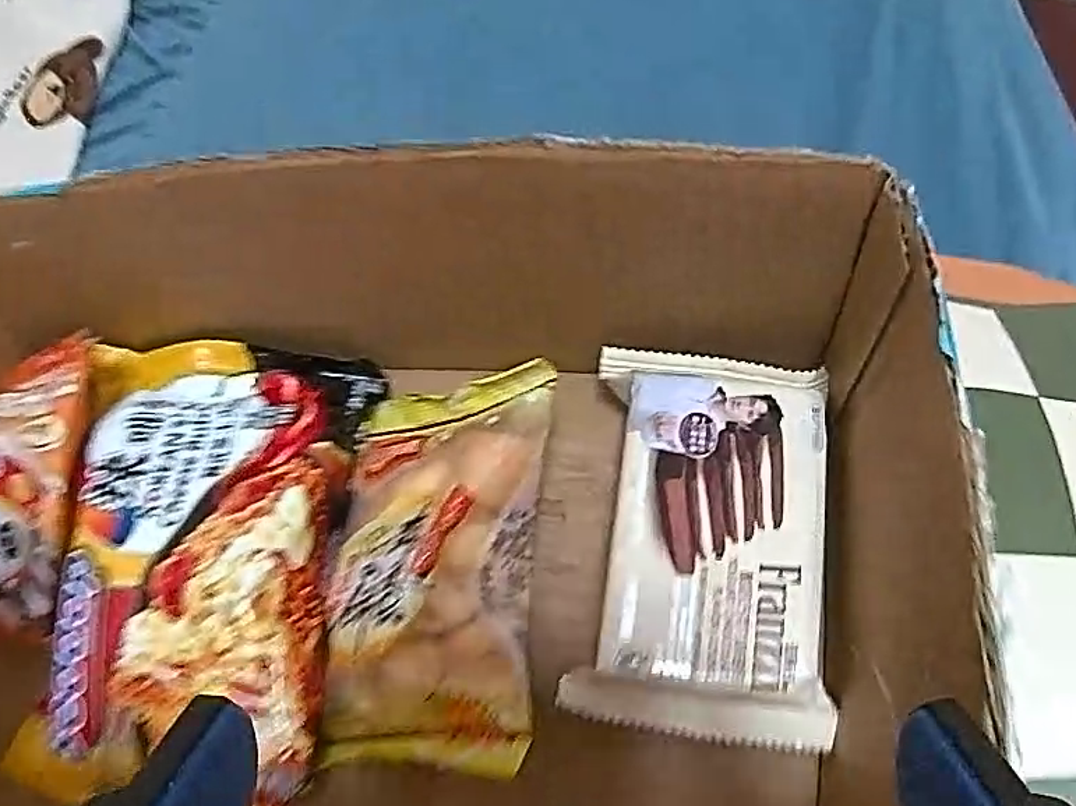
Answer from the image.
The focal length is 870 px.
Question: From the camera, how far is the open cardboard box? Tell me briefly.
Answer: Around 23.9cm.

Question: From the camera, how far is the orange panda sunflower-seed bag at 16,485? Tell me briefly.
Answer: Around 25.2cm.

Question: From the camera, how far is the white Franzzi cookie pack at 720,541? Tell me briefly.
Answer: Around 24.6cm.

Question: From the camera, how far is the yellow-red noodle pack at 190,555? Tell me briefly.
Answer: Around 24.3cm.

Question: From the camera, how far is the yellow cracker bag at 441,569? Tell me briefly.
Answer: Around 24.4cm.

